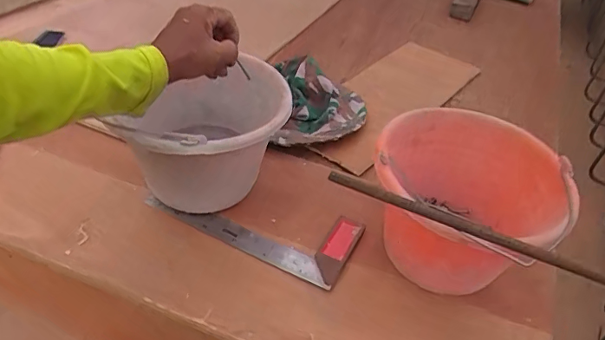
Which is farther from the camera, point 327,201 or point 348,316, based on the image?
point 327,201

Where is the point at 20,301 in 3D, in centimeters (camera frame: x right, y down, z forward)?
(-41.6, 19.4, 71.1)

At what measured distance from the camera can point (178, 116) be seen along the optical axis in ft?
2.573

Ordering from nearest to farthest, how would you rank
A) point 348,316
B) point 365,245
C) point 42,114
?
point 42,114, point 348,316, point 365,245

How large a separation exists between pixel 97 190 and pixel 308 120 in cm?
37.2

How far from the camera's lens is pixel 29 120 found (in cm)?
43.5

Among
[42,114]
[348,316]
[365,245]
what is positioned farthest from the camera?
[365,245]

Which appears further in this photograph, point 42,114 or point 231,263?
point 231,263

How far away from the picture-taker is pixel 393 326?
0.595 m

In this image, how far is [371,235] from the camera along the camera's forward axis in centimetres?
68.2

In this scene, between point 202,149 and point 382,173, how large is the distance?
210 millimetres

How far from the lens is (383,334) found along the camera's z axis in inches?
23.13

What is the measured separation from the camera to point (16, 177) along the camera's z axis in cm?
71.7

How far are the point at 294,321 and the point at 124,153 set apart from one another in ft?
1.288

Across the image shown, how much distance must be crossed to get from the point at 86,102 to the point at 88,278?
10.18 inches

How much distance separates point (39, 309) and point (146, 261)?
0.210m

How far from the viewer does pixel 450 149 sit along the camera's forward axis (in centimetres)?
67.1

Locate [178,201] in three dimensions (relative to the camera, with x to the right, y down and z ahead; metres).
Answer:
(-0.176, 0.045, 0.688)

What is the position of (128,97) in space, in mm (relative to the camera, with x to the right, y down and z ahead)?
(-177, -74, 491)

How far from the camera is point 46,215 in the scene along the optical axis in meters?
0.672

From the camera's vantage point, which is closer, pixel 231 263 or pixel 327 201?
pixel 231 263

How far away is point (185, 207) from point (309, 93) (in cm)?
34.2

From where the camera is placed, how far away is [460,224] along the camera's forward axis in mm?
412
